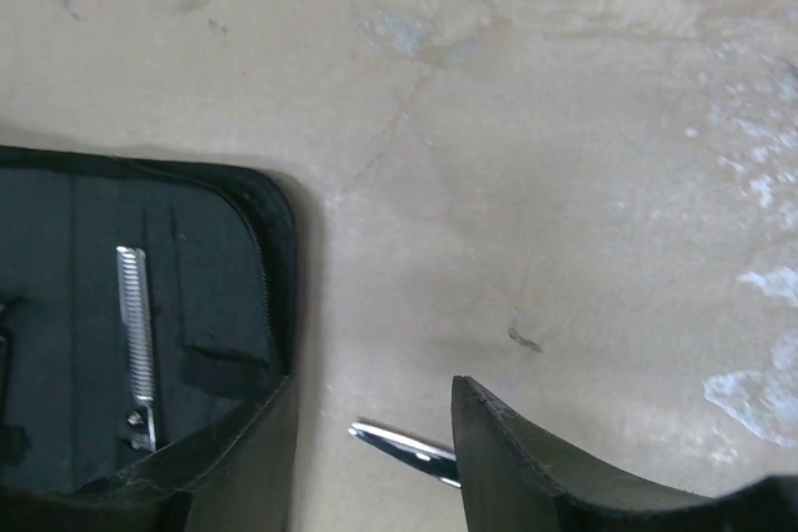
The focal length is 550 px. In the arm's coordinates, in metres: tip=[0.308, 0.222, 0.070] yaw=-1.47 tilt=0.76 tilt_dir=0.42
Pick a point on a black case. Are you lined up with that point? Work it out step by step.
Black case: at (9, 219)
Where the gripper would land if lowered straight down: (417, 352)
Gap right in the picture ≈ -0.175 m
Gap up in the picture ≈ 0.052 m
Picture right, in the arm's axes = (cos(yaw), sin(yaw)) = (cos(-1.47), sin(-1.47)) = (0.101, -0.995)
Picture up, in the arm's axes = (-sin(yaw), cos(yaw)) = (0.995, 0.101)
Move = gap right × picture right + gap up × picture up = -0.175 × (0.101, -0.995) + 0.052 × (0.995, 0.101) = (0.034, 0.179) m
Target = tip + move = (0.308, 0.222) + (0.034, 0.179) = (0.342, 0.401) m
Length of the move = √(0.034² + 0.179²) = 0.182 m
Lined up (within 0.02 m)? 0.182 ≥ 0.02, so no
